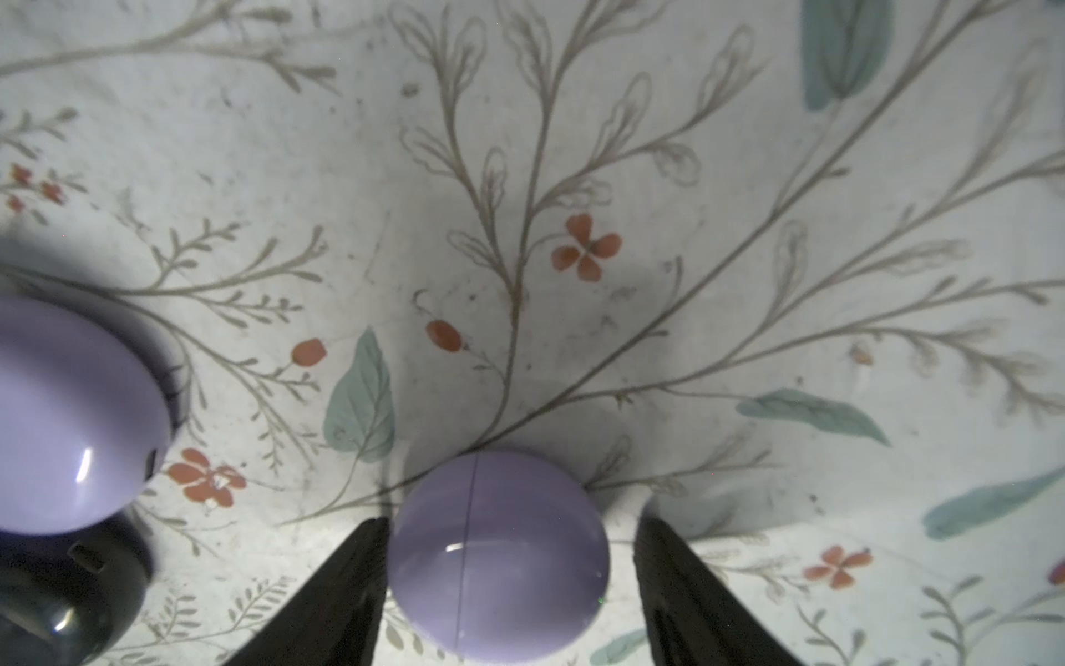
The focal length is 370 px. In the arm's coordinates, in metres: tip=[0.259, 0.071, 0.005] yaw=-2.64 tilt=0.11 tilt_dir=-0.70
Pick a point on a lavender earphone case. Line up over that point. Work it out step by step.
Lavender earphone case: at (497, 553)
Spot straight below the gripper: (519, 539)
Offset right in the image ≈ -0.003 m
Offset up in the image ≈ 0.017 m (measured parallel to the ground, though from here the point appears below the landing spot)
Image right, in the arm's axes = (cos(yaw), sin(yaw)) = (cos(-2.64), sin(-2.64)) = (-0.877, -0.481)
Image up, in the arm's axes = (-sin(yaw), cos(yaw)) = (0.481, -0.877)
Move = offset right × image right + offset up × image up = -0.003 × (-0.877, -0.481) + 0.017 × (0.481, -0.877) = (0.011, -0.013) m
Target = tip + move = (0.259, 0.071) + (0.011, -0.013) = (0.270, 0.058) m
Length of the move = √(0.011² + (-0.013)²) = 0.017 m
Lined up before the move (within 0.02 m)? 0.017 < 0.02, so yes
